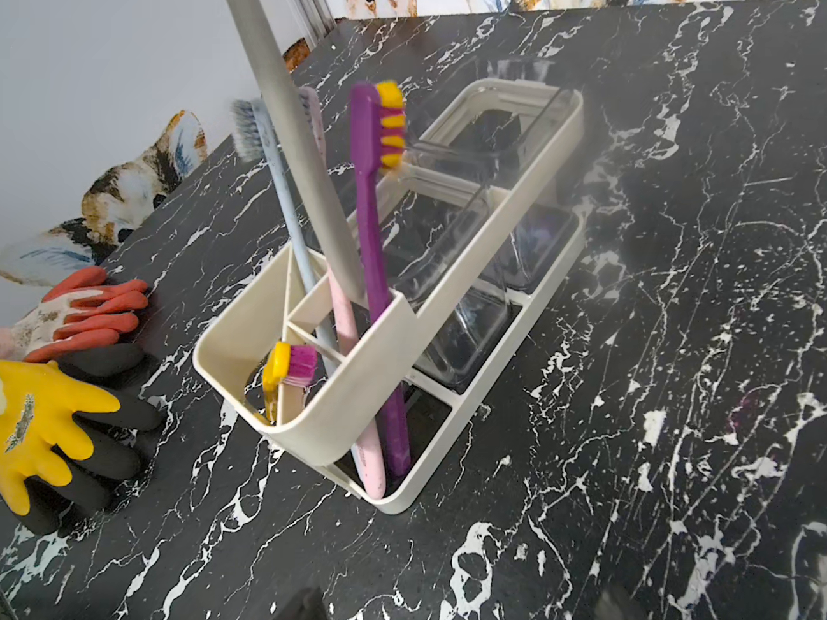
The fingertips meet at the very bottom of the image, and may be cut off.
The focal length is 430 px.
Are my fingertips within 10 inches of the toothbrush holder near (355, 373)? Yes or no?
Yes
